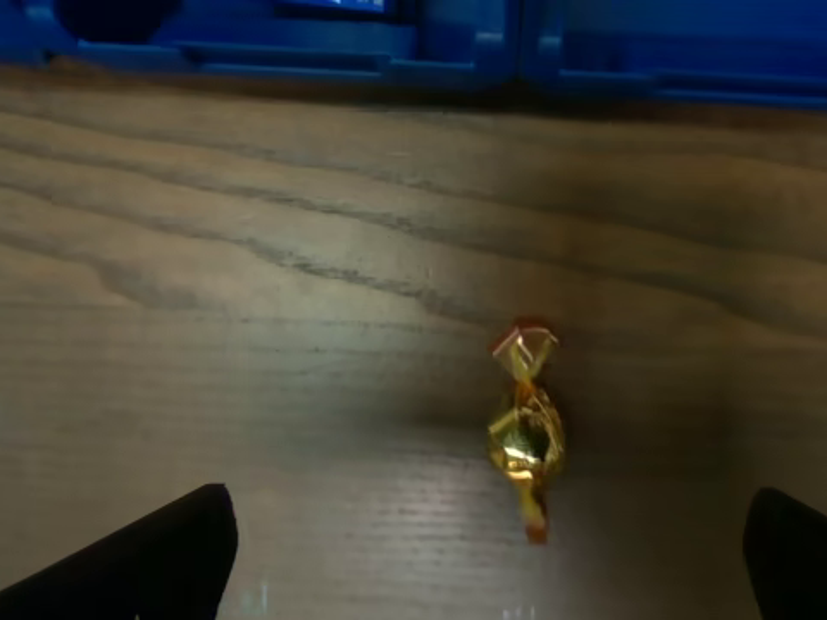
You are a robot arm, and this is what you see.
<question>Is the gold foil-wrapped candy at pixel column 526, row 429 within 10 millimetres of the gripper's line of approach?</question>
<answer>No</answer>
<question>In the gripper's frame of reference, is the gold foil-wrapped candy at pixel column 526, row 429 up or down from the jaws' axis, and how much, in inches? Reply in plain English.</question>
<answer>The TCP, moving up or down in gripper coordinates to center on the gold foil-wrapped candy at pixel column 526, row 429, needs to go 1.0 inches down.</answer>
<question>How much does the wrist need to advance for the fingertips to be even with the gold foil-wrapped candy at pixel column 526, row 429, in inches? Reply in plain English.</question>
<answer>Measured along the approach axis, the fingertips are short of the gold foil-wrapped candy at pixel column 526, row 429 by 1.8 inches.</answer>
